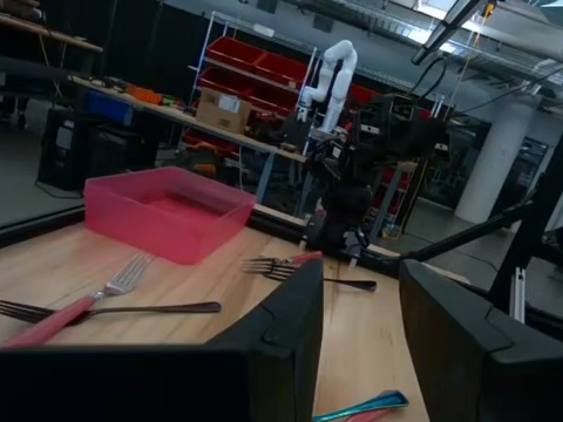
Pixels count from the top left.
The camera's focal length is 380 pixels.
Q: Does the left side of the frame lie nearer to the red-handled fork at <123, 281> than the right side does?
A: yes
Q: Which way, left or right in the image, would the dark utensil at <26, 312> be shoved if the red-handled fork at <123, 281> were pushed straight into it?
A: left
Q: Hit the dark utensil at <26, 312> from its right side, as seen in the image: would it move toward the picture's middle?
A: no
